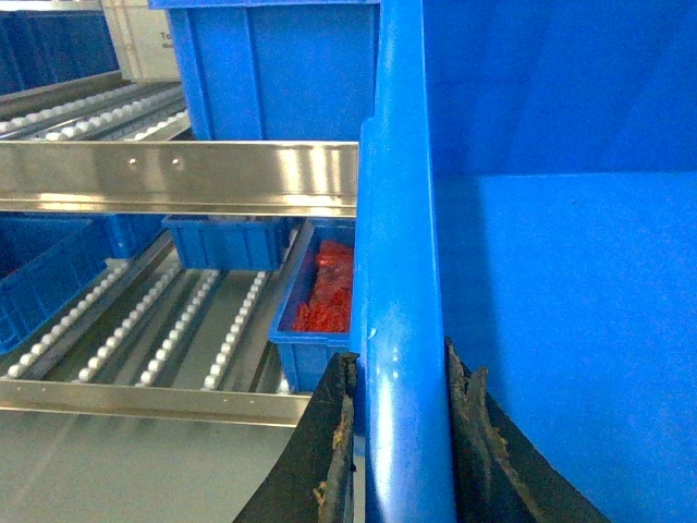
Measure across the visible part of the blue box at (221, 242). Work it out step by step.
True size ≈ 32.0 cm
Opposite edges: (175, 241), (284, 245)
Size in pixels = √((284 − 175)² + (245 − 241)²) = 109 px
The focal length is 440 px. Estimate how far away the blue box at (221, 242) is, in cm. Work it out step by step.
Depth = focal length × true size / size in pixels = 440 × 32.0 / 109 = 129.2 cm
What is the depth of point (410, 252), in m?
0.099
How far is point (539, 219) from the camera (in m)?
0.292
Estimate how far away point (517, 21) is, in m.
0.207
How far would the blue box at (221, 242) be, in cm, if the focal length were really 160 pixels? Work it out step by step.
Depth = focal length × true size / size in pixels = 160 × 32.0 / 109 = 47.0 cm
